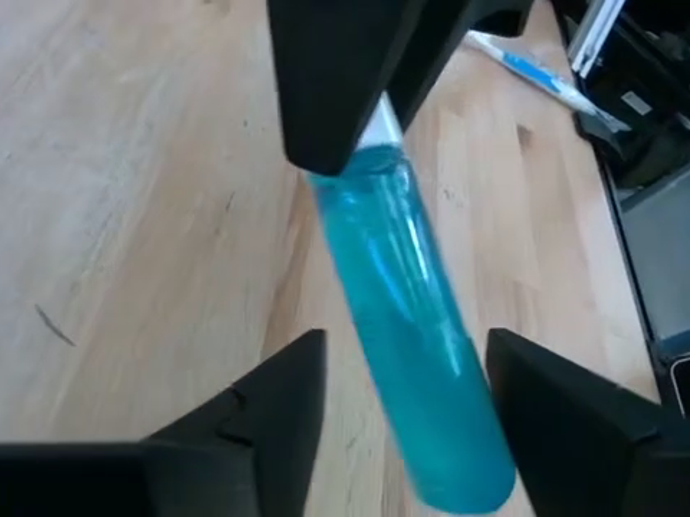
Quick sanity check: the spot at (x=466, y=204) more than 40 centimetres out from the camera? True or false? False.
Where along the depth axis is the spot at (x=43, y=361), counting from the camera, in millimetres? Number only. 115
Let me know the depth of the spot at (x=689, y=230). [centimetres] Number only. 283.2
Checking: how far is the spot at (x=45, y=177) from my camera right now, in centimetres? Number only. 13.5
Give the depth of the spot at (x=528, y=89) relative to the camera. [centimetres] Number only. 34.6
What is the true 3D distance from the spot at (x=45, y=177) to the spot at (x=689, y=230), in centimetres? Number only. 352.0
